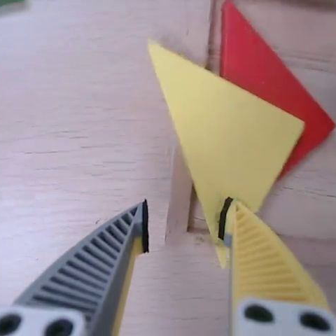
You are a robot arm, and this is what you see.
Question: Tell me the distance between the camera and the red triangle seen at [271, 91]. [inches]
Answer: 5.5 in

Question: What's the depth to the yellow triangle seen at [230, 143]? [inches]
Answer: 5.4 in

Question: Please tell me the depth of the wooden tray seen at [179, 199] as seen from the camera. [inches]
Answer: 5.8 in

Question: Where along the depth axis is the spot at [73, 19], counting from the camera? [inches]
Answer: 5.2 in

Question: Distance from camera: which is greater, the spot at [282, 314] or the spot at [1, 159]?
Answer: the spot at [1, 159]

